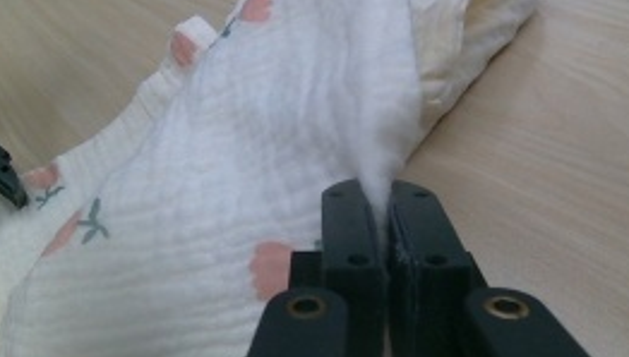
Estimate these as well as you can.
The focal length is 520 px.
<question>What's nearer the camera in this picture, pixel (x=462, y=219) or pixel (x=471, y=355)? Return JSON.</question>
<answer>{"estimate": "pixel (x=471, y=355)"}</answer>
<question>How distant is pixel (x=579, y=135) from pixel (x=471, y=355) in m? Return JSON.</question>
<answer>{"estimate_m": 0.142}</answer>
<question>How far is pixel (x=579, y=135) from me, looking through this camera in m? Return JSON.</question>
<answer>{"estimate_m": 0.181}</answer>
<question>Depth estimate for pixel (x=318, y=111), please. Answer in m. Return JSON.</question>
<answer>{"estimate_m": 0.143}</answer>
